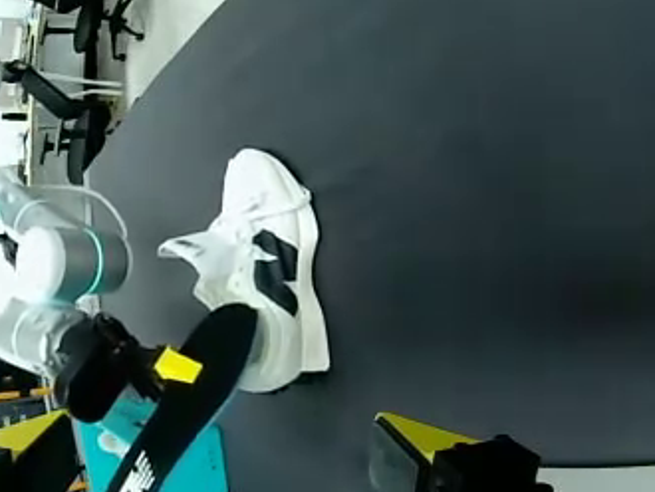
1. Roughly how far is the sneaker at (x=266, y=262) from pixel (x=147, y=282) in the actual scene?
Roughly 488 mm.
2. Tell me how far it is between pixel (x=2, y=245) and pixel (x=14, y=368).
Roughly 922 mm.
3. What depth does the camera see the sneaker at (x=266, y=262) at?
Roughly 446 mm.
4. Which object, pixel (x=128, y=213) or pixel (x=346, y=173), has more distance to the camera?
Pixel (x=128, y=213).
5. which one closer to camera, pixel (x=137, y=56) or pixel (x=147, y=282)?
Pixel (x=147, y=282).
